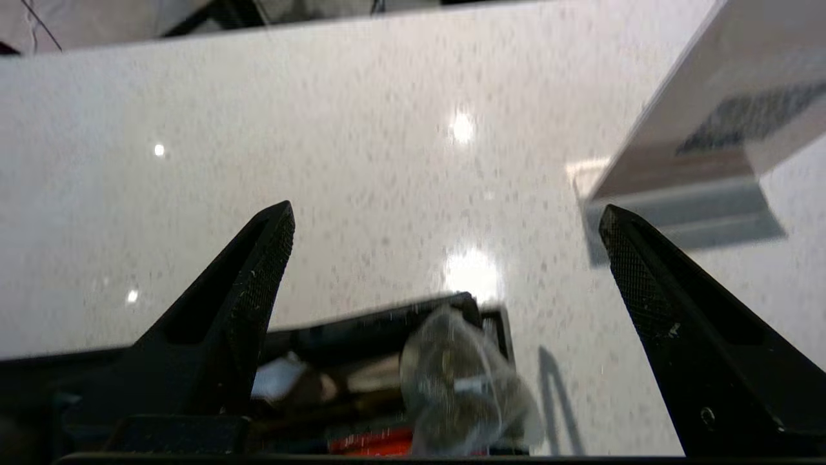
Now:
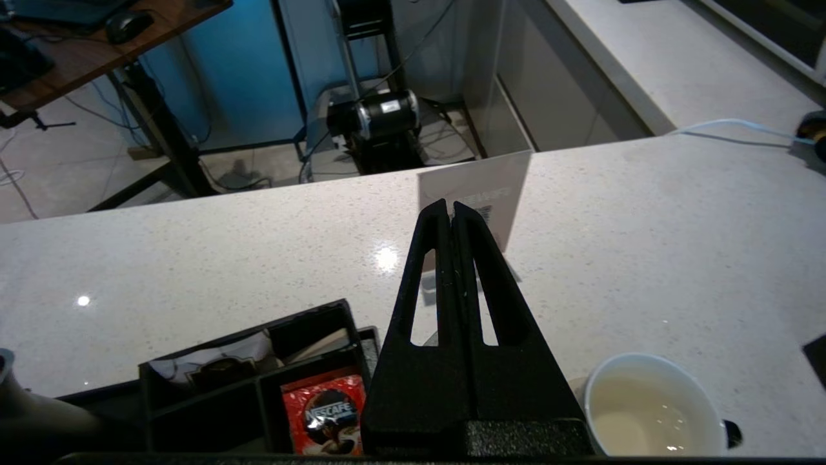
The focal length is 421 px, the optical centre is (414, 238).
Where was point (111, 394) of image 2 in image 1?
[76, 363]
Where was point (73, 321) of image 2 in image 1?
[32, 229]
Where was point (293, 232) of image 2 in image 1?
[358, 105]
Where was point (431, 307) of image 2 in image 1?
[602, 270]
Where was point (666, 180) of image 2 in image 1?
out of view
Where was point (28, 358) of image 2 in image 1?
out of view
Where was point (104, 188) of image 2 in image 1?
[155, 24]
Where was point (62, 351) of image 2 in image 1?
[18, 274]
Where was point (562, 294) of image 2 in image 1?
out of view
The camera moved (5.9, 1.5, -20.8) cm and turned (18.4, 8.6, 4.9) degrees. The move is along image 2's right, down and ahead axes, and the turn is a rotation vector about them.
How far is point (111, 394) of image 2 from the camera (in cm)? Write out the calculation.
Same point in image 1: (76, 363)
Lens distortion: small
With the camera's turn undone = (76, 363) rotated by (-18.4, -8.6, -4.9) degrees = (-109, 619)
Disparity in y = 619 - 394 = 225 px
Pixels from centre = 619 - 238 = 381 px
Depth = (focal length * move down - pixels from centre * move ahead) / disparity = (421 * 1.5 - 381 * (-20.8)) / 225 = (631.5 - (-7924.8)) / 225 = 8556.3 / 225 = 38.0 cm
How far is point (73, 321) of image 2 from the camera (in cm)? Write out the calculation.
Same point in image 1: (32, 229)
Lens distortion: small
With the camera's turn undone = (32, 229) rotated by (-18.4, -8.6, -4.9) degrees = (-128, 425)
Disparity in x = -128 - 73 = -201 px
Pixels from centre = -128 - 414 = -542 px
Depth = (focal length * move right - pixels from centre * move ahead) / disparity = (421 * 5.9 - (-542) * (-20.8)) / (-201) = (2483.9 - 11273.6) / (-201) = -8789.7 / (-201) = 43.7 cm
